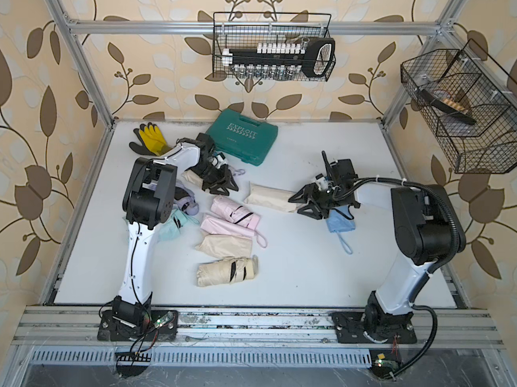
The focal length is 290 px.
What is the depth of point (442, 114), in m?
0.76
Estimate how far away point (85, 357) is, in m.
0.71
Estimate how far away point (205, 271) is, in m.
0.80
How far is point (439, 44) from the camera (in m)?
0.94
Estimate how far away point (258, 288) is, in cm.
83.1
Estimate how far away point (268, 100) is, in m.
1.20
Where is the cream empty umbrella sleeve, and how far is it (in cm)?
(222, 247), 86.9 cm
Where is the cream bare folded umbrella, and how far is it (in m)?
(228, 269), 0.807 m
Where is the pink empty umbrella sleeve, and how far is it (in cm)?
(211, 224), 90.5 cm
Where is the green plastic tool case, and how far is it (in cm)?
(247, 140), 110.9 cm
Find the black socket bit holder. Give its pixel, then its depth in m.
(317, 57), 0.853 m
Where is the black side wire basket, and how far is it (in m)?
(483, 123), 0.745 m
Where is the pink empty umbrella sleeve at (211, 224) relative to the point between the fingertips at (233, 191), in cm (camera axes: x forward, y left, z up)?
-9.6, 7.0, -8.8
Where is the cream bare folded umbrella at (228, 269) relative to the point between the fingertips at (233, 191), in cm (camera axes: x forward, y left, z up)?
-19.5, 1.7, -18.8
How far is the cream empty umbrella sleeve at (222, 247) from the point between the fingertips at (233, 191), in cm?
20.0
